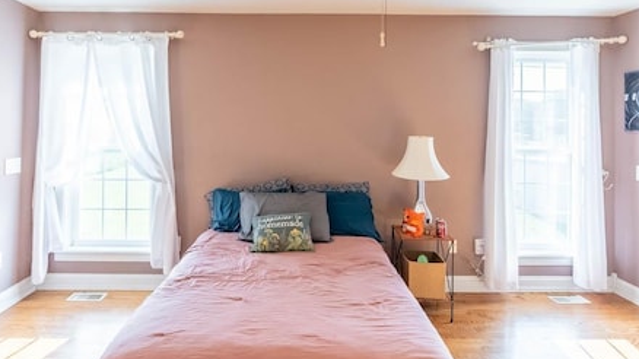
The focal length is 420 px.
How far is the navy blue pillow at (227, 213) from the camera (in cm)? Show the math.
Edge pixels: (224, 188), (224, 232)
Actual size ≈ 34.3 cm
Size in pixels = 232 − 188 = 44 px
Depth = focal length × actual size / size in pixels = 420 × 34.3 / 44 = 327.4 cm
